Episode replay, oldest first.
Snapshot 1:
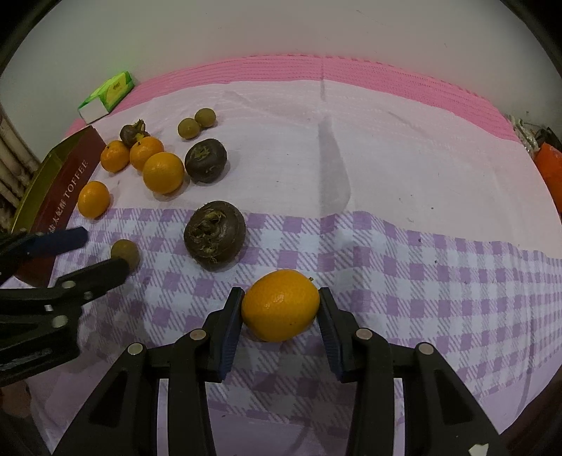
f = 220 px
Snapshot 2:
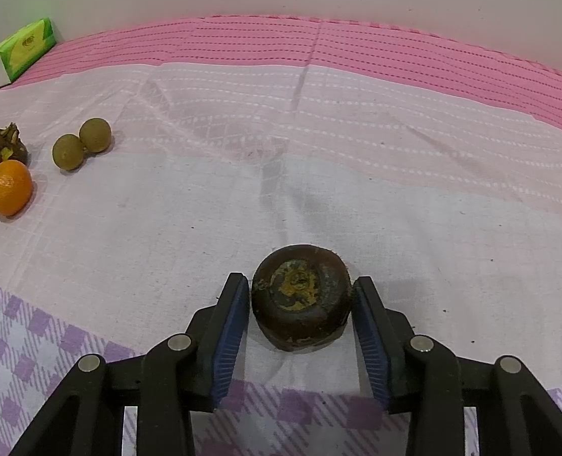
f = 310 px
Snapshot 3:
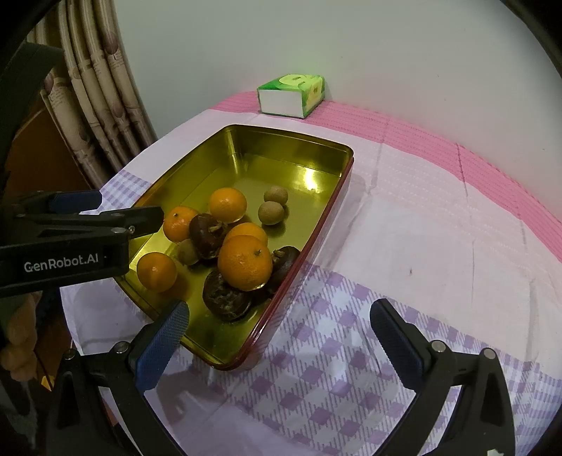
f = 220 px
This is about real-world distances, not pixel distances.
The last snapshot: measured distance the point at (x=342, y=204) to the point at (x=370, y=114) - 11.4 in
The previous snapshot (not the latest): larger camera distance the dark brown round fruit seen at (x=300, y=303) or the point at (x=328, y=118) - the point at (x=328, y=118)
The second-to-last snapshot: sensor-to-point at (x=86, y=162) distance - 7.0 in
